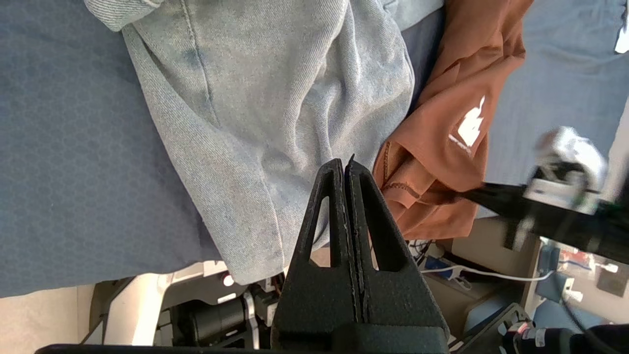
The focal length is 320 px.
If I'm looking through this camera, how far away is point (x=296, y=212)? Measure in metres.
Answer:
0.276 metres
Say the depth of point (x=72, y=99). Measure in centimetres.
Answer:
18.9 centimetres
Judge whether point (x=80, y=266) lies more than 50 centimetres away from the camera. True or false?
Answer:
false
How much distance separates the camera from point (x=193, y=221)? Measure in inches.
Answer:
10.3 inches
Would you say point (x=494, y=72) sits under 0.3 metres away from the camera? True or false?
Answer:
false
